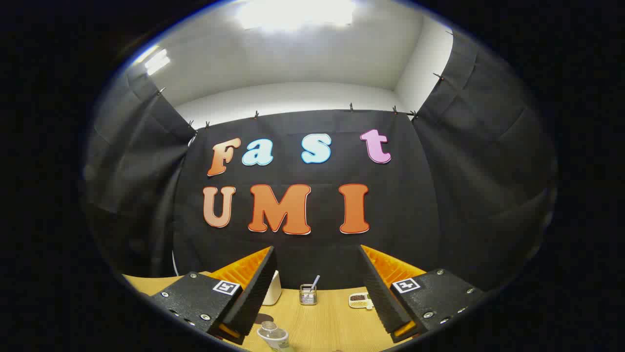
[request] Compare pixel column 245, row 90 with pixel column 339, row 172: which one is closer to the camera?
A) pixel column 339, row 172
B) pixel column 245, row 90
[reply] A) pixel column 339, row 172
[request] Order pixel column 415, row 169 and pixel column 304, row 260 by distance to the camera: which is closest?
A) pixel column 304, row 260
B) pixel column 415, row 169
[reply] A) pixel column 304, row 260
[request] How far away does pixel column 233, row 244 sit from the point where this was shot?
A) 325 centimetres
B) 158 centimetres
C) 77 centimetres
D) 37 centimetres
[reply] C) 77 centimetres
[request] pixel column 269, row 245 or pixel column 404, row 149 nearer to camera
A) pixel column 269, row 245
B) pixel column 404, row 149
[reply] A) pixel column 269, row 245
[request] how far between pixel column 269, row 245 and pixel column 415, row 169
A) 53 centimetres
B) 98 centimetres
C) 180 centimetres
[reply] B) 98 centimetres
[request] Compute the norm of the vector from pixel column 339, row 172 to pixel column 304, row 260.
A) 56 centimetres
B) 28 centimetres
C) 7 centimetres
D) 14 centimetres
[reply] A) 56 centimetres
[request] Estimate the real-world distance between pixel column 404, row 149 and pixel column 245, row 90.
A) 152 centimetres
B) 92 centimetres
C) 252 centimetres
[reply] C) 252 centimetres
